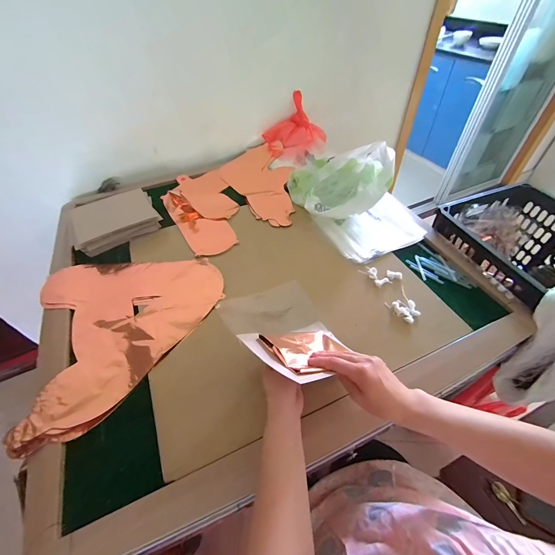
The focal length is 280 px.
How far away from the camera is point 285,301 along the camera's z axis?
0.627 metres

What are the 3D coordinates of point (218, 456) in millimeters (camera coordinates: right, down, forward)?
(-95, 286, 452)

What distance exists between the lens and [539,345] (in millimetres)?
566

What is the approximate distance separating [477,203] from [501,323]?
378 millimetres

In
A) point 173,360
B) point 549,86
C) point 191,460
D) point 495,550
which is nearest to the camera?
point 495,550

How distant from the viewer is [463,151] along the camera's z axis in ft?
6.407

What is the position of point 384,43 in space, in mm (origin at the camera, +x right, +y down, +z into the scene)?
(431, -943, 1142)

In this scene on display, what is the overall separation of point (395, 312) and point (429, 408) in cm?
24.9

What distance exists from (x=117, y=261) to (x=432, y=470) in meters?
0.931

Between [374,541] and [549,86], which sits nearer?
[374,541]

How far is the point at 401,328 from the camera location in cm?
56.6

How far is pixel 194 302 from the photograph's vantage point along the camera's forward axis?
0.611 metres

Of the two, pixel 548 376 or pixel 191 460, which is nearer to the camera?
pixel 191 460

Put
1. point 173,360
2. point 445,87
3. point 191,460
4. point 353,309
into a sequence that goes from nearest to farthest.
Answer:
point 191,460, point 173,360, point 353,309, point 445,87

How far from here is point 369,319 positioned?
587 millimetres

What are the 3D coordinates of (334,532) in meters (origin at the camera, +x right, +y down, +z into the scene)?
(0.086, 0.382, 0.425)

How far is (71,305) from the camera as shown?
616 mm

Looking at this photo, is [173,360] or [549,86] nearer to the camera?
[173,360]

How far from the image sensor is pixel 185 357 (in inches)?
20.89

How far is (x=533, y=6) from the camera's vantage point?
1.338m

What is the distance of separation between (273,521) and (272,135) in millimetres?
1056

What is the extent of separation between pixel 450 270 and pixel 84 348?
0.792 m

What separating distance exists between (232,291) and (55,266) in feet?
1.488
